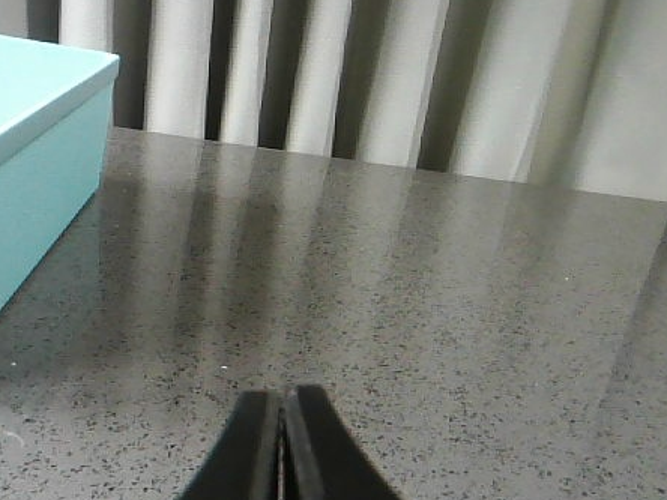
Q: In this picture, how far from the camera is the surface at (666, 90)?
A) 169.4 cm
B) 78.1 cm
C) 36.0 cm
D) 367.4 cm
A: B
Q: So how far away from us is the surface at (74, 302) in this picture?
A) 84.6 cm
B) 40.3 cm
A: B
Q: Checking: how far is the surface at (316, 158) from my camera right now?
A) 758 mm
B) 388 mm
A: A
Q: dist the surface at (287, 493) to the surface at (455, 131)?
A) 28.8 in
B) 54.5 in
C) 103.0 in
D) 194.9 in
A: A
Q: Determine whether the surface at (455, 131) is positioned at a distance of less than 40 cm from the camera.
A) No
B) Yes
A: A
